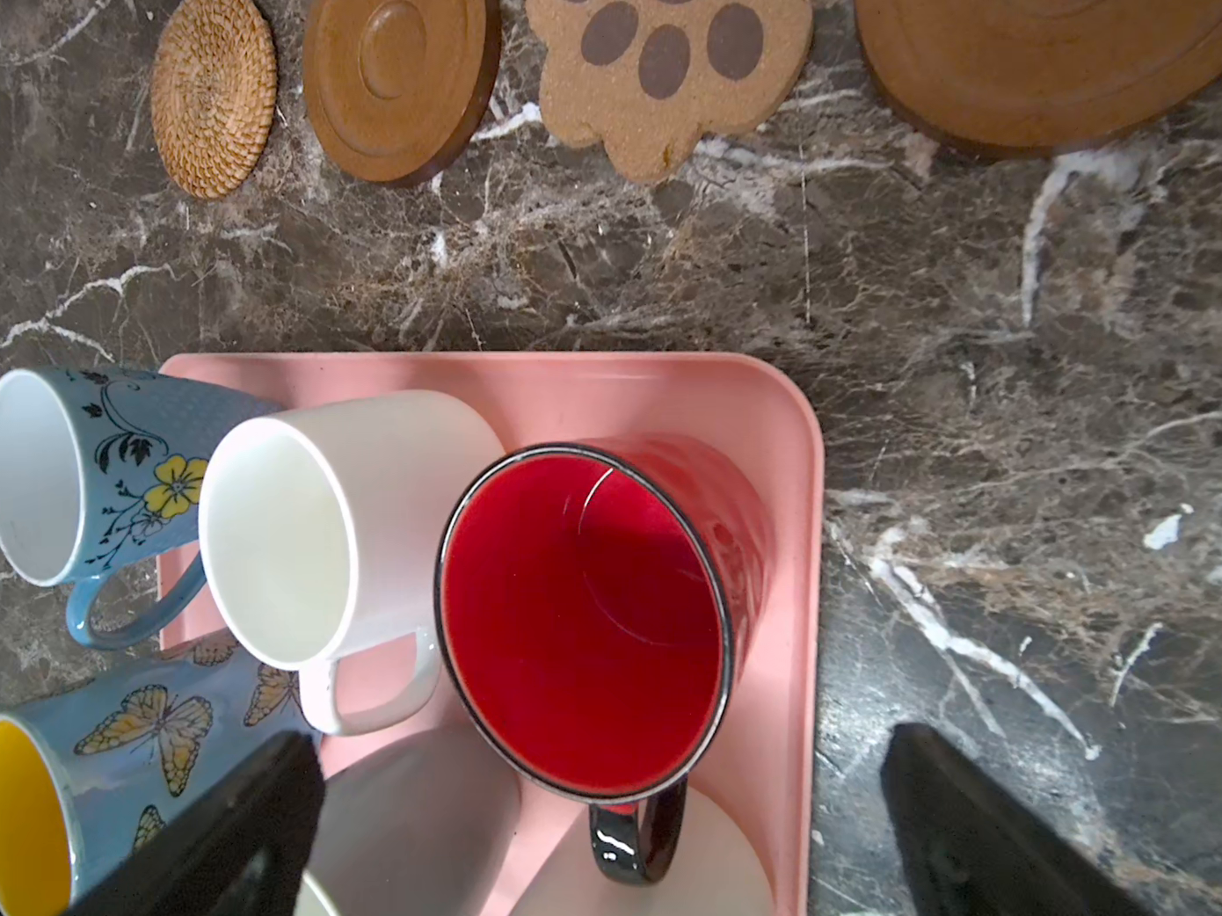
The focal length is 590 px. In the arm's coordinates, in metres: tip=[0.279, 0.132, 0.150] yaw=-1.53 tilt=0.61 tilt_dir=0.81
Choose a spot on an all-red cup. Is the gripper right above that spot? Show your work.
All-red cup: at (600, 575)
Spot straight below the gripper: (761, 553)
Offset right in the image ≈ -0.061 m
Offset up in the image ≈ -0.012 m
Image right, in the arm's axes = (cos(yaw), sin(yaw)) = (cos(-1.53), sin(-1.53)) = (0.041, -0.999)
Image up, in the arm's axes = (-sin(yaw), cos(yaw)) = (0.999, 0.041)
Move = offset right * image right + offset up * image up = -0.061 * (0.041, -0.999) + (-0.012) * (0.999, 0.041) = (-0.014, 0.060) m
Goal = tip + move = (0.279, 0.132) + (-0.014, 0.060) = (0.265, 0.192) m
Length of the move = sqrt((-0.014)^2 + 0.060^2) = 0.062 m
Lined up (within 0.02 m)? 0.062 >= 0.02, so no
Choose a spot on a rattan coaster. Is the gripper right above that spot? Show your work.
Rattan coaster: at (214, 66)
Spot straight below the gripper: (761, 553)
Offset right in the image ≈ -0.297 m
Offset up in the image ≈ 0.226 m
Image right, in the arm's axes = (cos(yaw), sin(yaw)) = (cos(-1.53), sin(-1.53)) = (0.041, -0.999)
Image up, in the arm's axes = (-sin(yaw), cos(yaw)) = (0.999, 0.041)
Move = offset right * image right + offset up * image up = -0.297 * (0.041, -0.999) + 0.226 * (0.999, 0.041) = (0.214, 0.306) m
Goal = tip + move = (0.279, 0.132) + (0.214, 0.306) = (0.493, 0.438) m
Length of the move = sqrt(0.214^2 + 0.306^2) = 0.373 m
Lined up (within 0.02 m)? 0.373 >= 0.02, so no
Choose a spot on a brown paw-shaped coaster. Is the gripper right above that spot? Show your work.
Brown paw-shaped coaster: at (671, 15)
Spot straight below the gripper: (761, 553)
Offset right in the image ≈ -0.032 m
Offset up in the image ≈ 0.185 m
Image right, in the arm's axes = (cos(yaw), sin(yaw)) = (cos(-1.53), sin(-1.53)) = (0.041, -0.999)
Image up, in the arm's axes = (-sin(yaw), cos(yaw)) = (0.999, 0.041)
Move = offset right * image right + offset up * image up = -0.032 * (0.041, -0.999) + 0.185 * (0.999, 0.041) = (0.184, 0.040) m
Goal = tip + move = (0.279, 0.132) + (0.184, 0.040) = (0.463, 0.172) m
Length of the move = sqrt(0.184^2 + 0.040^2) = 0.188 m
Lined up (within 0.02 m)? 0.188 >= 0.02, so no
